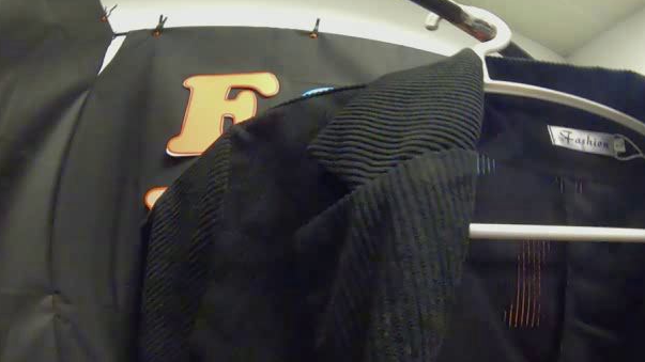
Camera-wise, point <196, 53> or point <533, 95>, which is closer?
point <533, 95>
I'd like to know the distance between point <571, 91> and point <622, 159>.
5.5 cm
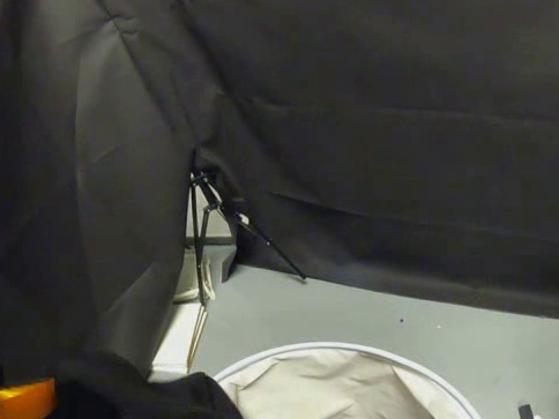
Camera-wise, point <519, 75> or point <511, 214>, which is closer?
point <519, 75>
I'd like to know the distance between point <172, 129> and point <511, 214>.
85.4 cm
